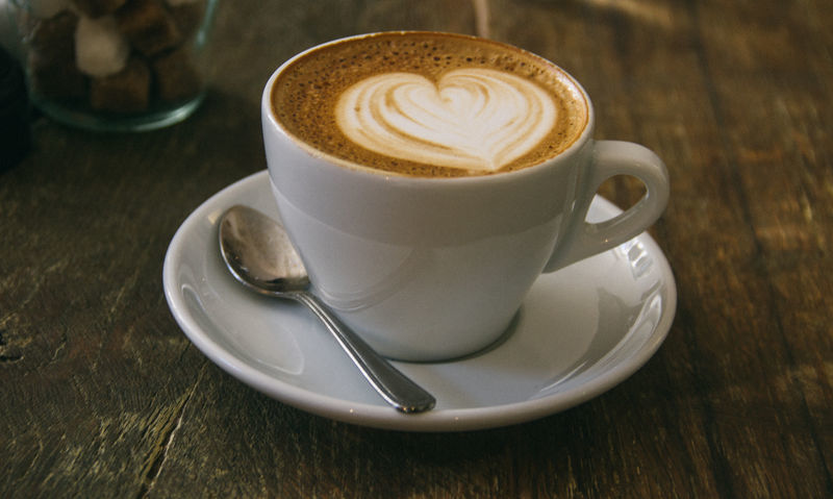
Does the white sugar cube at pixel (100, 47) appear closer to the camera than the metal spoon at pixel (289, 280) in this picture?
Nope.
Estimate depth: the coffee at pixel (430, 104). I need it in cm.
37.1 cm.
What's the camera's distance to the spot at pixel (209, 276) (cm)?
38.0 cm.
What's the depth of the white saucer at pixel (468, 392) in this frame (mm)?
356 mm.
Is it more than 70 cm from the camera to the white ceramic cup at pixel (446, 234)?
Nope.
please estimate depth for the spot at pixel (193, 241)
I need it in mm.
386 mm.
